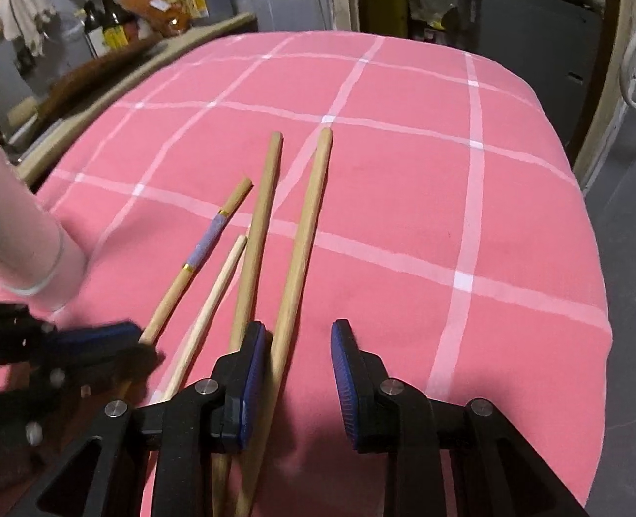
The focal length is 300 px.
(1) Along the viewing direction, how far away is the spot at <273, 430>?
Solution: Depth: 0.10 m.
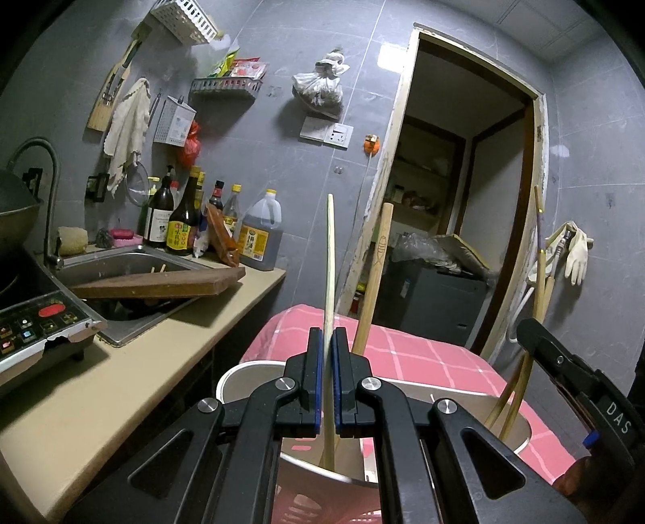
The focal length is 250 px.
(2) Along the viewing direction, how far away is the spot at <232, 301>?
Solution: Depth: 0.47 m.
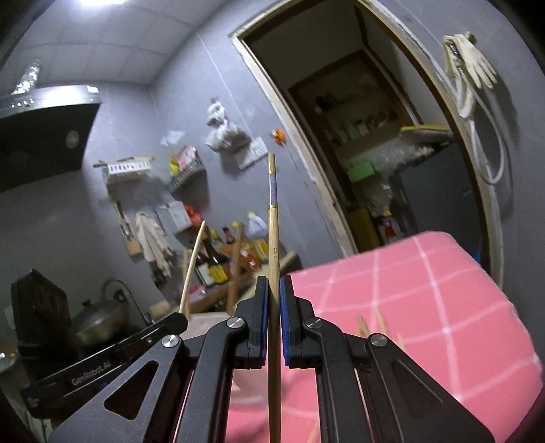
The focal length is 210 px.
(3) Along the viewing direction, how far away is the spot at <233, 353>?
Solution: Depth: 0.06 m.
